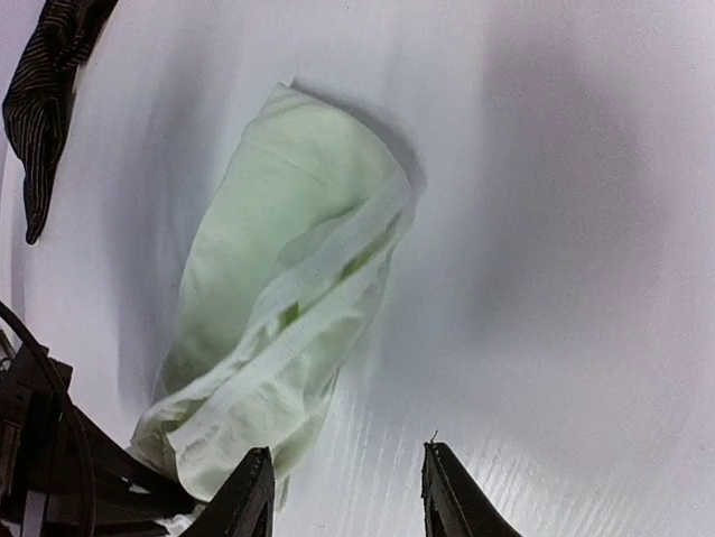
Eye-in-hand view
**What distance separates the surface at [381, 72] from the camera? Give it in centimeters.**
approximately 12.1 centimeters

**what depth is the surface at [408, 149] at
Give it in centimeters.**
approximately 11.8 centimeters

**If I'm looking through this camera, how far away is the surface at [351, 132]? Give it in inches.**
approximately 4.6 inches

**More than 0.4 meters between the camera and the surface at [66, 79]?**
no

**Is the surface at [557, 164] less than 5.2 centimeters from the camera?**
no

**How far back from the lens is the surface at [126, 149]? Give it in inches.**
approximately 7.7 inches

